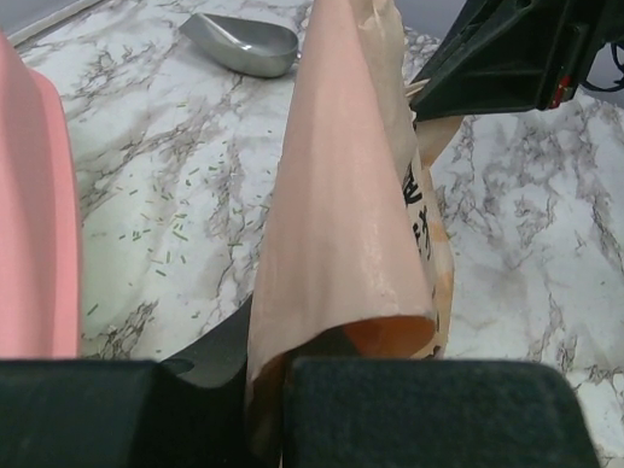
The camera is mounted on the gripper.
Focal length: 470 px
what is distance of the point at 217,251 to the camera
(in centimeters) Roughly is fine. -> Approximately 41 centimeters.
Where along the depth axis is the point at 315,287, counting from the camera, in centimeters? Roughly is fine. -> 7 centimeters.
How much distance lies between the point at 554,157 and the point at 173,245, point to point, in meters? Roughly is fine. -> Straight line: 0.44 meters.
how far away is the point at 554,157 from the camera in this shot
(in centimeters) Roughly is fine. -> Close to 56 centimeters.
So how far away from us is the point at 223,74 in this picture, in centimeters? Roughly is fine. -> Roughly 56 centimeters from the viewpoint.
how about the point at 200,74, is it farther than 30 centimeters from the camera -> Yes.
